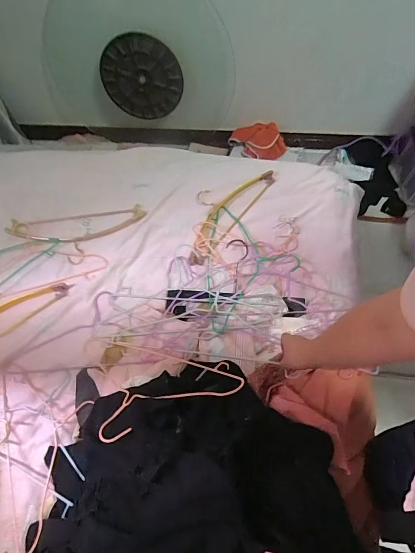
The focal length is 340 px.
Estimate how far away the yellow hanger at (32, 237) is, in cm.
93.1
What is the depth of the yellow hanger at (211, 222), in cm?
95.8
